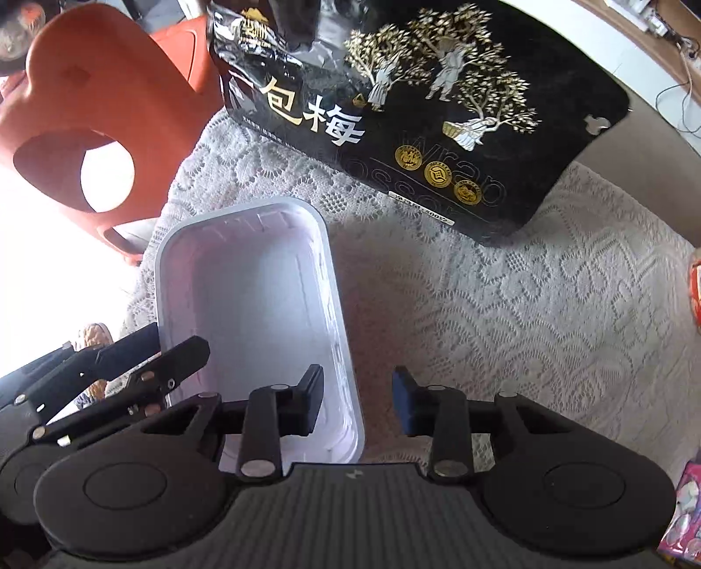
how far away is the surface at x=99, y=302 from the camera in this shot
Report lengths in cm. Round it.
66 centimeters or so.
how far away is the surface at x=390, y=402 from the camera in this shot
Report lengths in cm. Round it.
21 centimeters or so.
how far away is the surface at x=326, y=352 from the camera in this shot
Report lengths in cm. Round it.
22 centimeters or so.
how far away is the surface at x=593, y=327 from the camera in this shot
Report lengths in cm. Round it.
22 centimeters or so.
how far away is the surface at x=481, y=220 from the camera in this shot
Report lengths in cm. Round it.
19 centimeters or so.
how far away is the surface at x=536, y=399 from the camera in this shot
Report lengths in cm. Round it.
22 centimeters or so.
